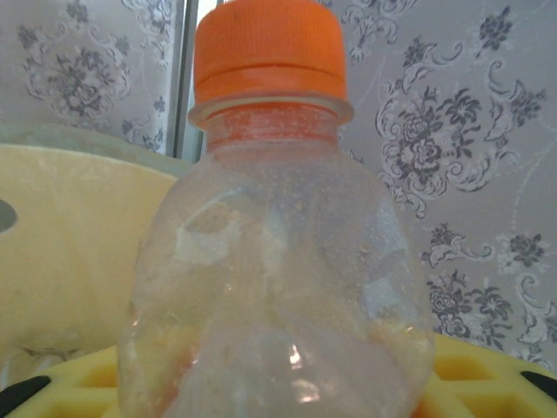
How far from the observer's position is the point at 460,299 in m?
0.16

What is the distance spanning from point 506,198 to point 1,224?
0.24 metres

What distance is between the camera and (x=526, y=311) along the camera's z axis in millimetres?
138

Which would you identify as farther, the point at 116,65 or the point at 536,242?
the point at 116,65

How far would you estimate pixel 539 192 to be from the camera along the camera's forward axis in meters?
0.13

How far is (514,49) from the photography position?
0.12 metres

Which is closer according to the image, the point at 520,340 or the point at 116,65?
the point at 520,340

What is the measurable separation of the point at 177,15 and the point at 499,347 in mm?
285

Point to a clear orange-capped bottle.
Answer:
(278, 288)

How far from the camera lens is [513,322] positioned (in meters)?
0.14

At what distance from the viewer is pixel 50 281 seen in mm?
198

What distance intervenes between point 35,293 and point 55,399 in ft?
0.58

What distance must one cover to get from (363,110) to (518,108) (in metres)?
0.07

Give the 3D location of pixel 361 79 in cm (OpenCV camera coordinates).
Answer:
(4.3, -6.8, 17.9)

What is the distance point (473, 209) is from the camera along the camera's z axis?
0.482 ft

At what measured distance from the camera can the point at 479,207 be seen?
145 millimetres

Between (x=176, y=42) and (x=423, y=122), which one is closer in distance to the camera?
(x=423, y=122)

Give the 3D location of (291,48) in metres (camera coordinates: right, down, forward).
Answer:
(0.003, -0.036, 0.075)

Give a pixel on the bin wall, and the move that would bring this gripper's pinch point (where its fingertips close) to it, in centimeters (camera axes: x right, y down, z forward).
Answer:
(70, 252), offset (-12.0, -1.1, 9.8)
